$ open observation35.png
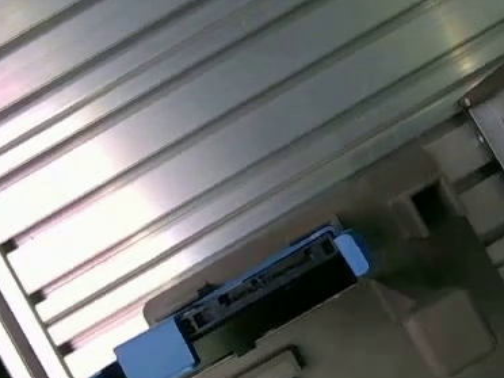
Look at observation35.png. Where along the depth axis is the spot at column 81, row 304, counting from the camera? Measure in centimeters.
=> Roughly 36.8 cm
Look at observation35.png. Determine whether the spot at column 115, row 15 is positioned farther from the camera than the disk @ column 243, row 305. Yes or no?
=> Yes
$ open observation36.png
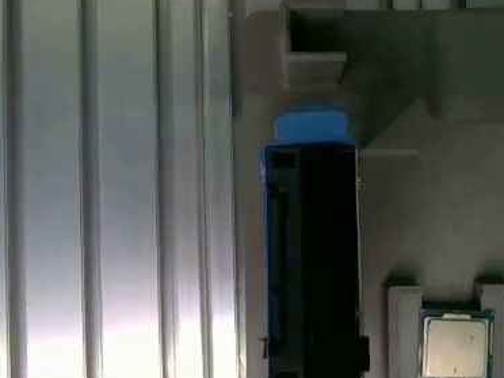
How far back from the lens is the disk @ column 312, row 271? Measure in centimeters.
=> Roughly 12.5 cm
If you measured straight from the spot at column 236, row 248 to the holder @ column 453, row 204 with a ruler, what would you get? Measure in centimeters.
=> Roughly 11.6 cm
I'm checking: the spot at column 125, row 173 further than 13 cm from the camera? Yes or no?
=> Yes
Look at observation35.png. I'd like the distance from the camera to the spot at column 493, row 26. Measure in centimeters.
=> Roughly 36.1 cm
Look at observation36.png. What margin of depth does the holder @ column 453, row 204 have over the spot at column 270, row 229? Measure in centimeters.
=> Roughly 14.3 cm
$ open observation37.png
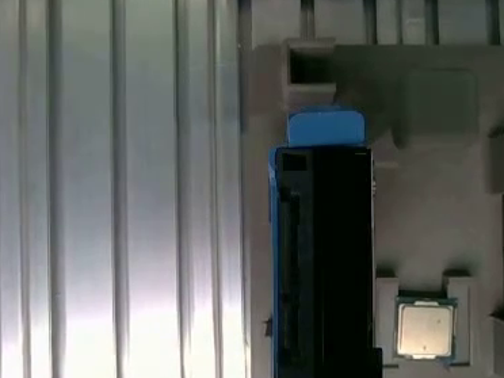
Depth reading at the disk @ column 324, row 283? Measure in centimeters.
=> Roughly 12.3 cm
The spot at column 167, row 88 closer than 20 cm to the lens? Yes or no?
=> No
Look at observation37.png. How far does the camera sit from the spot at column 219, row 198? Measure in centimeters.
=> Roughly 33.7 cm
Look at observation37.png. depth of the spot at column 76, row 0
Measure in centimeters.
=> Roughly 34.7 cm
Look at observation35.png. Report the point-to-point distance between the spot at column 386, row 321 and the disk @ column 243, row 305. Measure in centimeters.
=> Roughly 17.2 cm
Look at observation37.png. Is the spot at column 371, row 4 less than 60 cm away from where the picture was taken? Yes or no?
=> Yes
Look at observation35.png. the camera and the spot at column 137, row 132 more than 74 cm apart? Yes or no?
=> No
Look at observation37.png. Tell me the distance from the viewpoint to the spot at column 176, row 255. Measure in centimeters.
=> Roughly 33.6 cm
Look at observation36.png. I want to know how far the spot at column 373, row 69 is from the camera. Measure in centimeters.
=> Roughly 28.0 cm
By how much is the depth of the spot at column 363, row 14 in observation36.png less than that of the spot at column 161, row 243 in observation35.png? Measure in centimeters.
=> 8.4 cm
